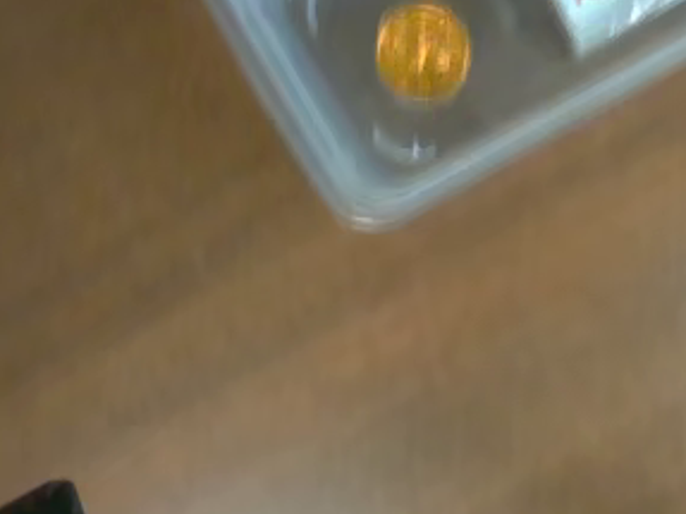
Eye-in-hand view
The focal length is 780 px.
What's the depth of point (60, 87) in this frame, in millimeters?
It's 402 mm away.
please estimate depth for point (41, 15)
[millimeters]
It's about 398 mm away.
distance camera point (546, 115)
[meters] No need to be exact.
0.37 m from the camera.
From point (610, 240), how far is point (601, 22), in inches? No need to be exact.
Around 4 in.
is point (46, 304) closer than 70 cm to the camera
yes
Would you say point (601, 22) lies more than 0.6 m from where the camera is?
no
